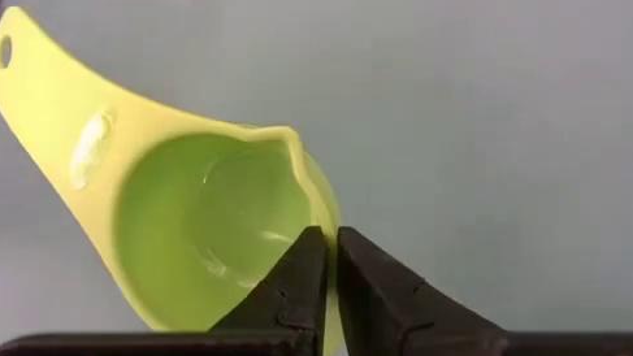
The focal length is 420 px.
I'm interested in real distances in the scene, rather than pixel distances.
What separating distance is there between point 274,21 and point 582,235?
160 millimetres

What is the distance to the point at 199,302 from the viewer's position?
125 mm

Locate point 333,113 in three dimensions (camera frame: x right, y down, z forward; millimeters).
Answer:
(7, -28, 187)

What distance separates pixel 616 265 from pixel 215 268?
16.7 cm

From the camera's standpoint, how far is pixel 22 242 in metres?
0.217

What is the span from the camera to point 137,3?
0.189 meters

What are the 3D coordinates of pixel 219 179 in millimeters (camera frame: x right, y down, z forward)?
(-30, 1, 128)

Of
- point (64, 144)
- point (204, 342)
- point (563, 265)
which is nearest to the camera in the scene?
point (204, 342)

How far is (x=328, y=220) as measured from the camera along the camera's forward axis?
0.102 meters

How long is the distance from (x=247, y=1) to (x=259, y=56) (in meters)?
0.024

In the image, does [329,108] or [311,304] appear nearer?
[311,304]

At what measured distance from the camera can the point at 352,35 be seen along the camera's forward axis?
180 millimetres

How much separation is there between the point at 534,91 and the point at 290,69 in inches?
4.02

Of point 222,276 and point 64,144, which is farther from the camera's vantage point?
point 222,276

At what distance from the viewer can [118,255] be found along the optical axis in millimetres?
112

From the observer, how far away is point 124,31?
192mm

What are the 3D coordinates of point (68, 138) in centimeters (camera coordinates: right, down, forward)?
(-6.7, -1.1, 10.9)

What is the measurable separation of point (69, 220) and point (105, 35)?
9.6cm

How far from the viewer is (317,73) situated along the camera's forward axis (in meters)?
0.185

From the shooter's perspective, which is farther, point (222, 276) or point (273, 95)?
point (273, 95)

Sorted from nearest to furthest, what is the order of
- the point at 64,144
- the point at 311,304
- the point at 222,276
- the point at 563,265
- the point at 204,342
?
the point at 204,342
the point at 311,304
the point at 64,144
the point at 222,276
the point at 563,265

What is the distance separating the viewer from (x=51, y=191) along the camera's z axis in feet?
0.689

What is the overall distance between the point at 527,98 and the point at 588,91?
23mm
